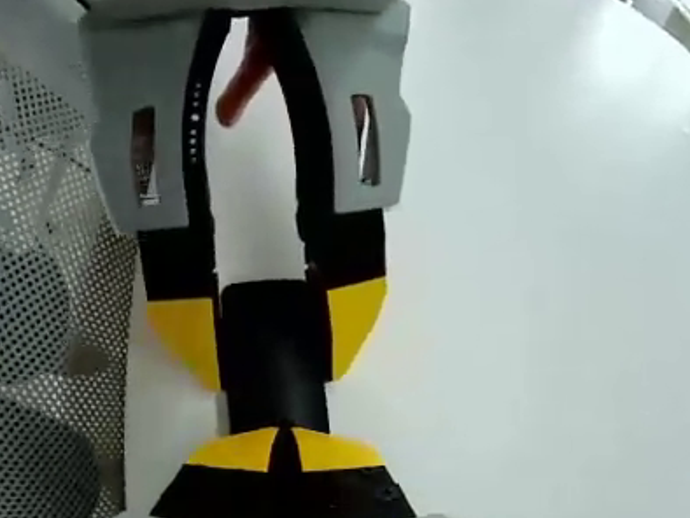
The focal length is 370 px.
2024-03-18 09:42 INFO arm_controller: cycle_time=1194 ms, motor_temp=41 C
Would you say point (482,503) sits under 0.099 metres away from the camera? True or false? false
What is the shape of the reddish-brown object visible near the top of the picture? Slender with a rounded end
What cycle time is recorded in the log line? The recorded cycle time is 1194 ms.
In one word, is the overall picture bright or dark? Bright
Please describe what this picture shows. The picture shows a grey, black and yellow gripper above a plain white surface, with a perforated mesh along the left side and a reddish-brown rod-like object near the top.
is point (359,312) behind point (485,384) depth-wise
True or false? false
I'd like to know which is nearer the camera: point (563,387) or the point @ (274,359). The closer one is the point @ (274,359).
